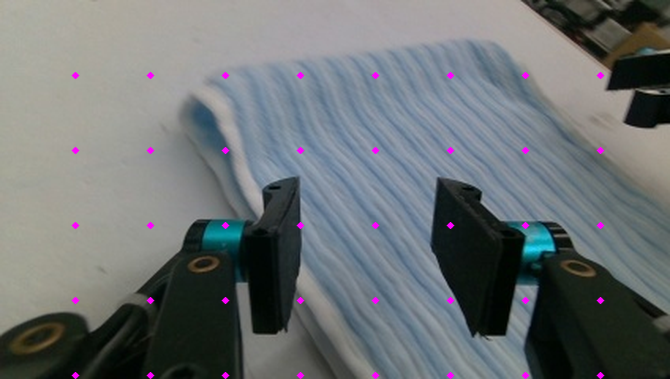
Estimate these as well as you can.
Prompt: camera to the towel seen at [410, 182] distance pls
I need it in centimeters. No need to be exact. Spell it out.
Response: Nineteen centimetres.

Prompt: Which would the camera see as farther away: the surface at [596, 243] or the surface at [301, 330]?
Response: The surface at [596, 243].

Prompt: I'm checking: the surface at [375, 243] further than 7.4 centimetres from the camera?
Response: Yes.

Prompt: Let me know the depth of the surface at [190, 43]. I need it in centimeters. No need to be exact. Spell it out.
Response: Nineteen centimetres.

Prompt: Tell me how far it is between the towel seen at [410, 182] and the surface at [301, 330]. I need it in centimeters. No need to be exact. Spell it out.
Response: Ten centimetres.

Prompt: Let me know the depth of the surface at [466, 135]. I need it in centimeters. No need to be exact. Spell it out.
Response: Twenty-two centimetres.

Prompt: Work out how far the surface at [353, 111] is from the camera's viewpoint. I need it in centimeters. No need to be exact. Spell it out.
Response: Twenty centimetres.

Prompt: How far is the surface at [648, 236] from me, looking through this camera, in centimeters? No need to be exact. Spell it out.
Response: Twenty-three centimetres.

